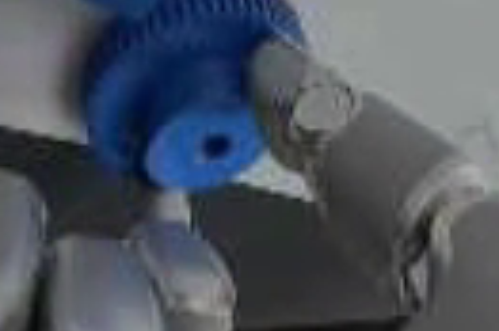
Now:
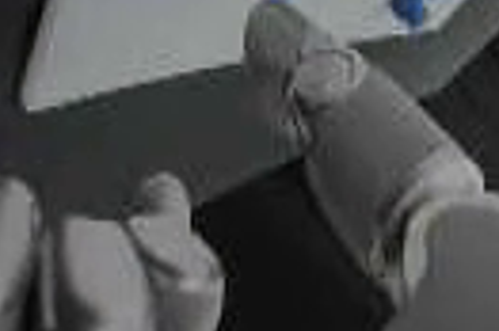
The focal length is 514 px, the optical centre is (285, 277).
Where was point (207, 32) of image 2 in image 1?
hidden
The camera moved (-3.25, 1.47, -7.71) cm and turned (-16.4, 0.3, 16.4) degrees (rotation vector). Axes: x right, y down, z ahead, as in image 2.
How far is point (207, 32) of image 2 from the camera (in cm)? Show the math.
In image 1: hidden, so can't triangulate
Estimated depth ≈ 19.3 cm
